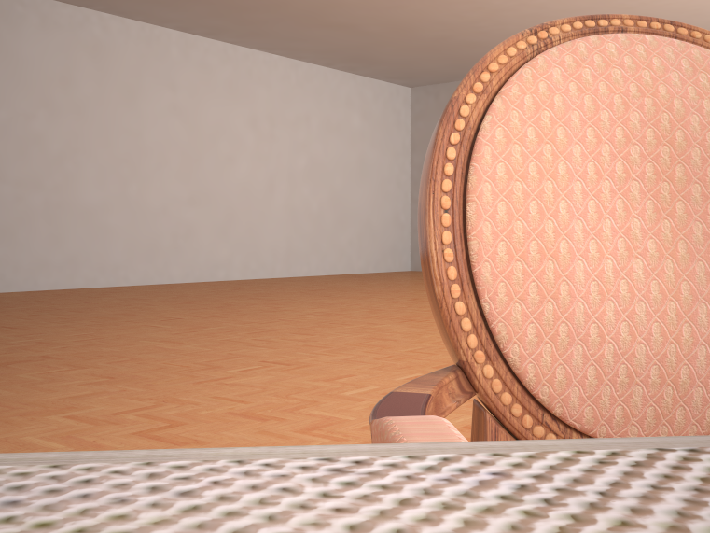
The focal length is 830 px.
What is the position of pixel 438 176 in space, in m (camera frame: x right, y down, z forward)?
(0.07, -0.07, 0.67)

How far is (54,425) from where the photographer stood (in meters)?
3.21

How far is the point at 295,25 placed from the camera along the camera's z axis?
12675mm

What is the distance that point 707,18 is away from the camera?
40.2ft

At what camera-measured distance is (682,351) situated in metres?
0.68

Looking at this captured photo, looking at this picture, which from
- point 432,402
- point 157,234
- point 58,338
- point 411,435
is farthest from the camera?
point 157,234

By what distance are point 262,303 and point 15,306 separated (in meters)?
2.58

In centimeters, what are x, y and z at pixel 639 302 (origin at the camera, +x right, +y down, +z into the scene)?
(23, 3, 67)

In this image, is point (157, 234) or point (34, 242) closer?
point (34, 242)

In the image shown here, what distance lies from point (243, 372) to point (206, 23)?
9326mm

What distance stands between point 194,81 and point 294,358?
9301mm

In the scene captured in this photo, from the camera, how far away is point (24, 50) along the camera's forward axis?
11.0 meters

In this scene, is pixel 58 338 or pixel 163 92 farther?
pixel 163 92

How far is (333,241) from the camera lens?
1607 cm

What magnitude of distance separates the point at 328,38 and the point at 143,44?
3003mm

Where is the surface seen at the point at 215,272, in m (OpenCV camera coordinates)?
(-2.32, 0.09, 13.73)

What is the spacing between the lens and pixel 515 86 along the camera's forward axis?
0.69m

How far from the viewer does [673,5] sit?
11.6 meters

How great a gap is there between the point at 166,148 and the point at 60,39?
2290 mm

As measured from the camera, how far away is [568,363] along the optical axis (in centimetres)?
67

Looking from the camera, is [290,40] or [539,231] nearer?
[539,231]

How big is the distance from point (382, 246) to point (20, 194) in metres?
8.10

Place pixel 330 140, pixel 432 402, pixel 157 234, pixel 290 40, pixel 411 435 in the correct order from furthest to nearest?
pixel 330 140
pixel 290 40
pixel 157 234
pixel 432 402
pixel 411 435
